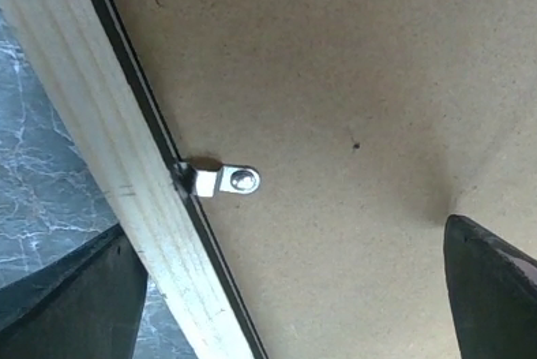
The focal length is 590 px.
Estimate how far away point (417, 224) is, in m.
0.156
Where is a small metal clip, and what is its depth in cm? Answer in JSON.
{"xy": [206, 176], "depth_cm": 13.4}
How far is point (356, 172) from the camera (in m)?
0.143
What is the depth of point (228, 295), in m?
0.157
